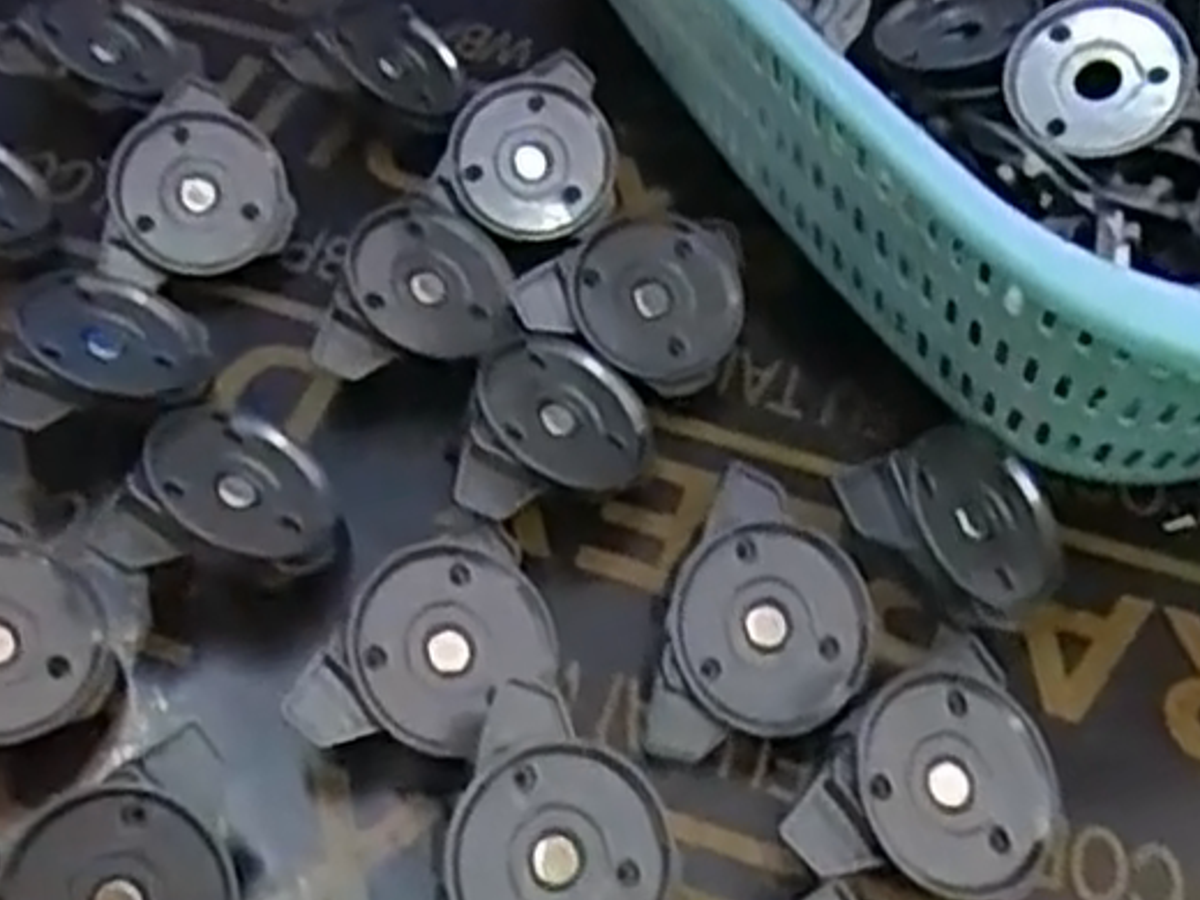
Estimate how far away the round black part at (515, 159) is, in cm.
40.9
